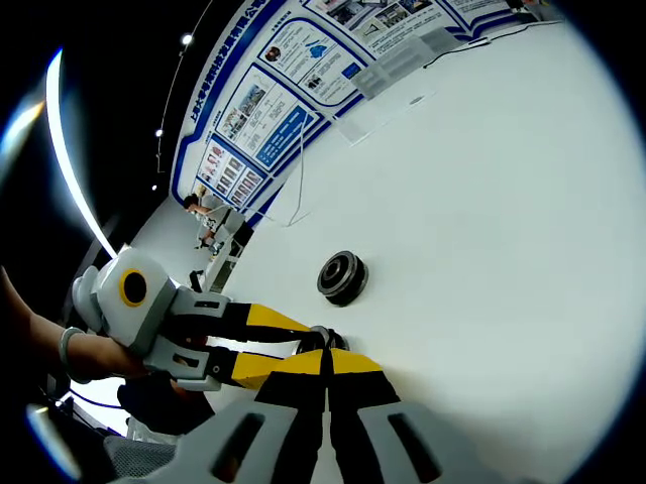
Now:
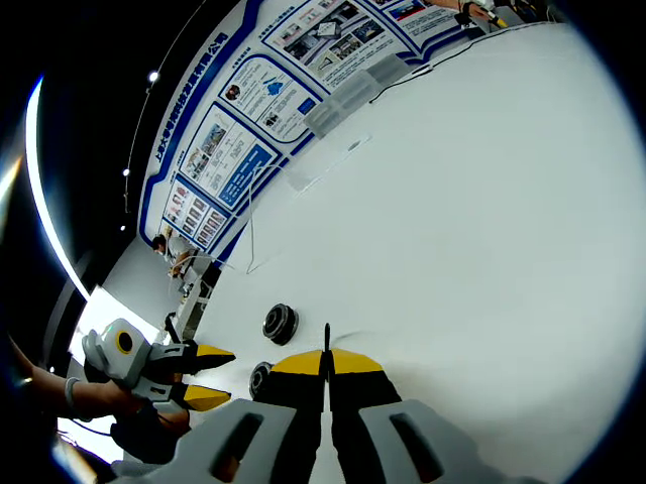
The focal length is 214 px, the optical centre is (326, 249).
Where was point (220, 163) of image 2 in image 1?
[259, 124]
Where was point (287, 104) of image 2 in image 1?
[330, 67]
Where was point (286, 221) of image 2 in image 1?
[338, 171]
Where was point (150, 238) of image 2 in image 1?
[182, 197]
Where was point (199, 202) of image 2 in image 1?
[235, 161]
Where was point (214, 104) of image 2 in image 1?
[253, 65]
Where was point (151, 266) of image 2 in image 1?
[182, 228]
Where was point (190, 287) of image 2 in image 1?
[220, 246]
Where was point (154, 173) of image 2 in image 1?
[189, 134]
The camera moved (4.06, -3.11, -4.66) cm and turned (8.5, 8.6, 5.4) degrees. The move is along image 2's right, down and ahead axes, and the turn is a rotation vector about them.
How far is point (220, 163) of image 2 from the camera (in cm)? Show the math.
Match in image 1: (259, 124)
Lens distortion: too large to triangulate
Depth by eye ≈ 220.8 cm
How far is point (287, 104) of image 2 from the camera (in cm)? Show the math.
Match in image 1: (330, 67)
Lens distortion: too large to triangulate
Depth by eye ≈ 172.8 cm
